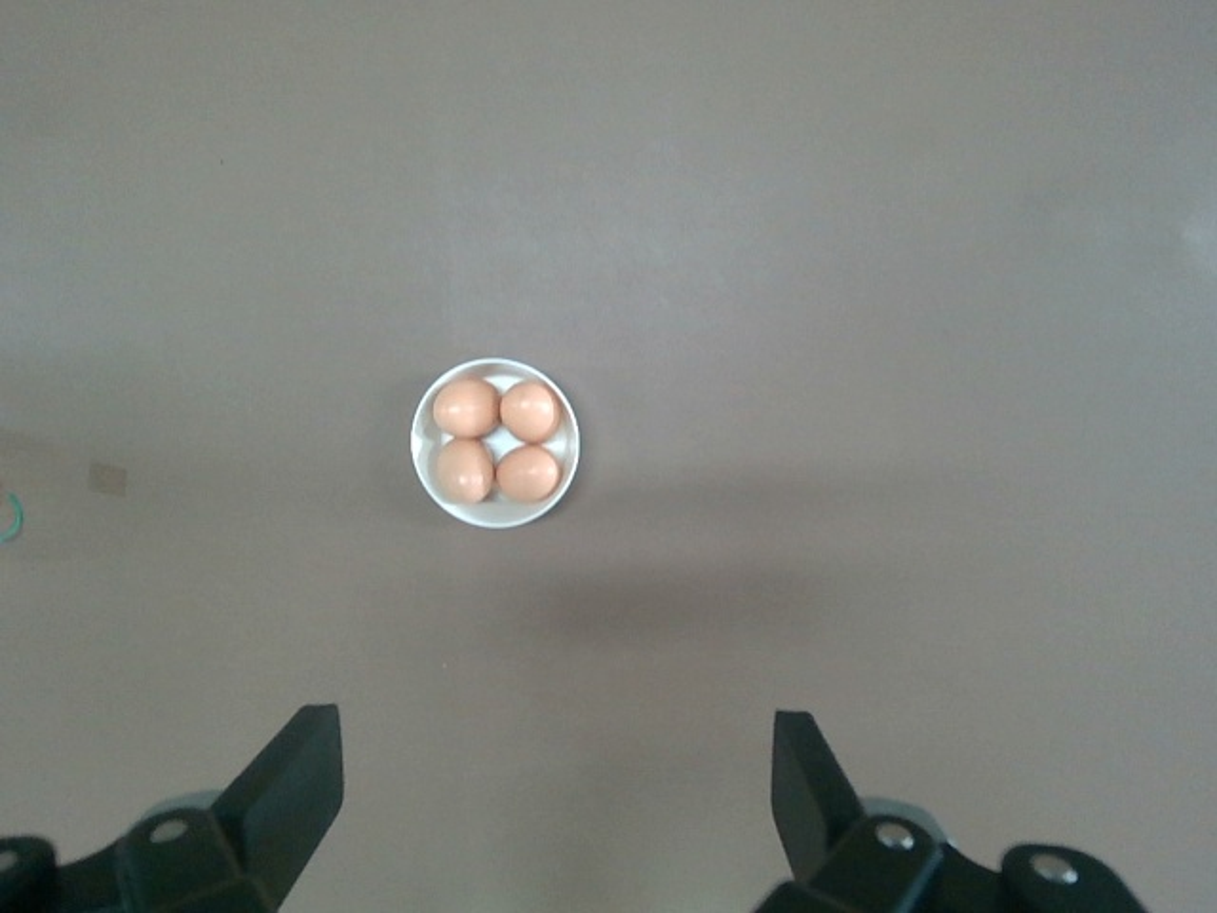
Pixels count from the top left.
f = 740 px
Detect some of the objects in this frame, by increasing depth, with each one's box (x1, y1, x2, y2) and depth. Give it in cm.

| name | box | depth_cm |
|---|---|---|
| brown egg | [434, 377, 500, 437] | 51.3 |
| brown egg | [500, 380, 563, 443] | 51.4 |
| brown egg | [435, 439, 494, 504] | 52.2 |
| brown egg | [496, 445, 561, 502] | 52.3 |
| white bowl | [411, 358, 580, 529] | 53.4 |

